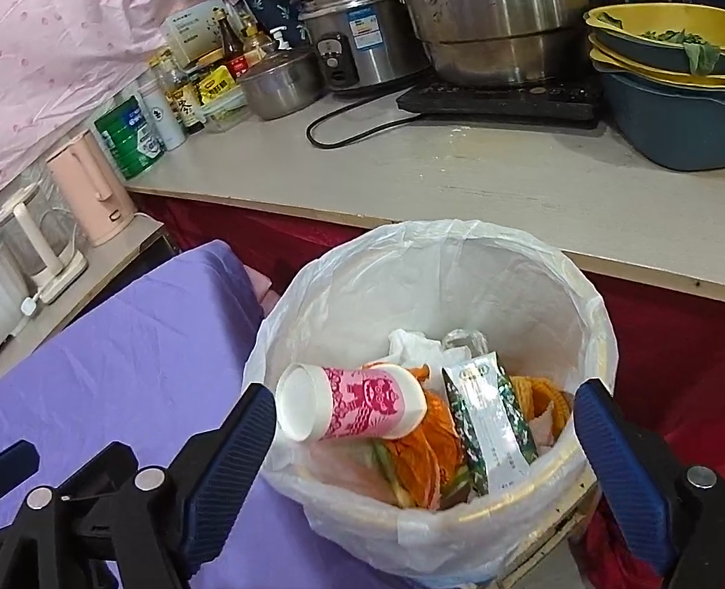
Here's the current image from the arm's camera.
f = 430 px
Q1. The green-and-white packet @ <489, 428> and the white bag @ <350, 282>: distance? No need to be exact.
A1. Approx. 170 mm

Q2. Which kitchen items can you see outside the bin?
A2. Metal pots, a cooker, a pink kettle, bottles, stacked basins

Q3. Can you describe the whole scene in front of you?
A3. I'm looking down into a bin lined with a white plastic bag and partly filled with trash, with my gripper's fingers on either side of it. A purple-covered surface is to the left, and dark red fabric hangs below the counter behind the bin. The counter holds cookware, bottles and stacked basins, and a pink kettle stands on a surface at the left.

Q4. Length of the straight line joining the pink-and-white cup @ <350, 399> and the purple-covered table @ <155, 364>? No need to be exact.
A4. Approx. 277 mm

